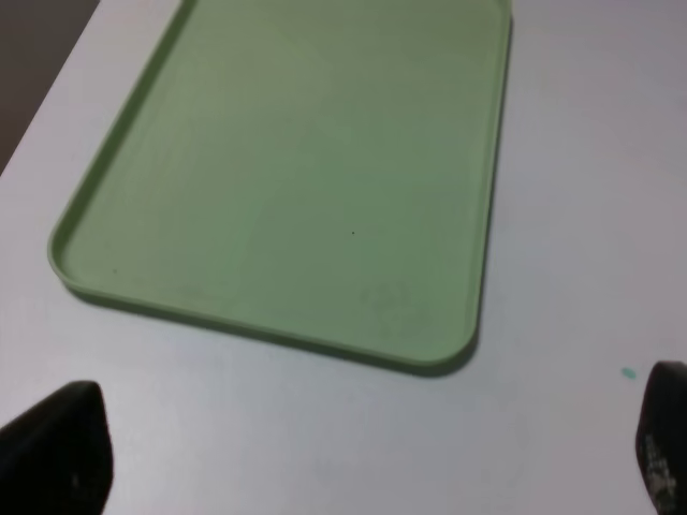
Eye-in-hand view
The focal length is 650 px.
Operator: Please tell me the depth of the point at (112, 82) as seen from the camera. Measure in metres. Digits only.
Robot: 0.482
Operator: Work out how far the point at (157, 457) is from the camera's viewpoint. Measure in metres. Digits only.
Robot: 0.110
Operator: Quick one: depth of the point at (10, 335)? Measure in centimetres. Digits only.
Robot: 36.9
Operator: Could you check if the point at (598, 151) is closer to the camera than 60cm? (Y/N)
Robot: Y
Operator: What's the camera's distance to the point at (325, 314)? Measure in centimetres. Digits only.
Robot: 38.9
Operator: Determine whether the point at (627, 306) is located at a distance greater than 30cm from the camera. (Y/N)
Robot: Y
